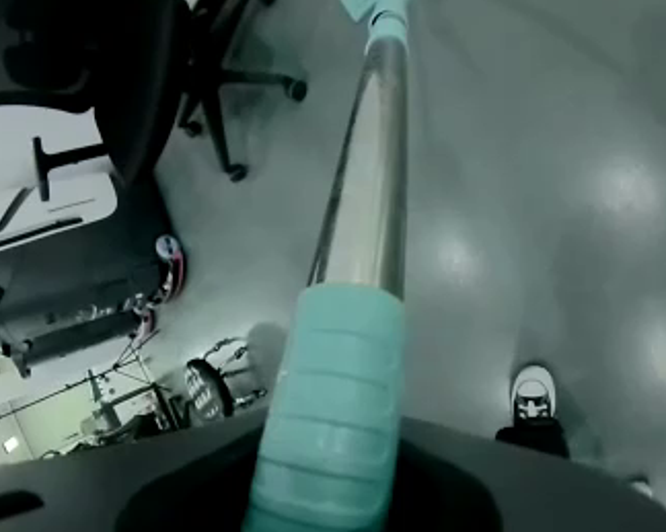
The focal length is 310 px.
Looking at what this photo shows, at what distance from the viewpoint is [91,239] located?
4.067 ft

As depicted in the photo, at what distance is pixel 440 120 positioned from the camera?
25.63 inches

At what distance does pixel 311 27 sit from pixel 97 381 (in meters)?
2.875

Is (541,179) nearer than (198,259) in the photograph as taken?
Yes

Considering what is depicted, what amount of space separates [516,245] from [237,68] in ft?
3.480

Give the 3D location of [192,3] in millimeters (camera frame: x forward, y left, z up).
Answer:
(866, 517, 972)

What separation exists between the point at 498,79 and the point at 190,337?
1.900 metres

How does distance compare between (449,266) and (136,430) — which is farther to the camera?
(136,430)

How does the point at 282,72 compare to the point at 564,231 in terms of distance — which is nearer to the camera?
the point at 564,231

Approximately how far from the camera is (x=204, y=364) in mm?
1291

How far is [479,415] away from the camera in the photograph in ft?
2.536

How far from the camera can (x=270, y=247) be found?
1.104 meters

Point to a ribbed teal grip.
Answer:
[325, 440]

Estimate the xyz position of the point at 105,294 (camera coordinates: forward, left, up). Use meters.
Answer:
(1.304, 1.102, -0.151)

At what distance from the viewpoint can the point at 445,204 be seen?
701 millimetres

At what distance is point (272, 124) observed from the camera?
950 mm

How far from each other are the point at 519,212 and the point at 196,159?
1.252 metres

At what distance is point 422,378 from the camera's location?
85.7 centimetres
